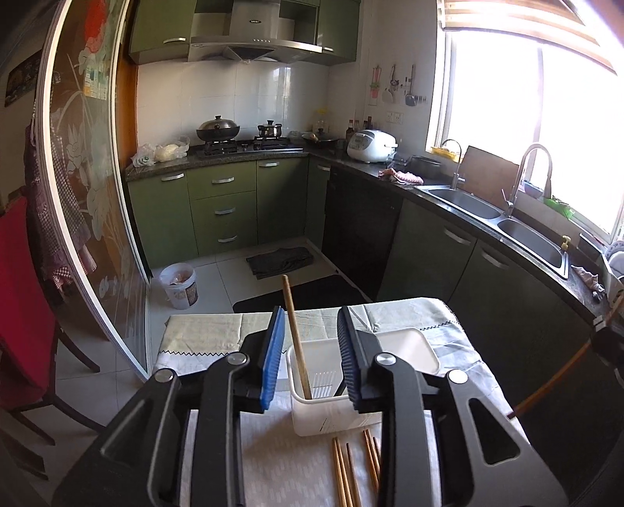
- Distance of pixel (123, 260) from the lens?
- 99 cm
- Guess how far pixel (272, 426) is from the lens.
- 27 cm
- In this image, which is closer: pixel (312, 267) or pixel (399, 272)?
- pixel (399, 272)
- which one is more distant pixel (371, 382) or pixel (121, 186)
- pixel (121, 186)
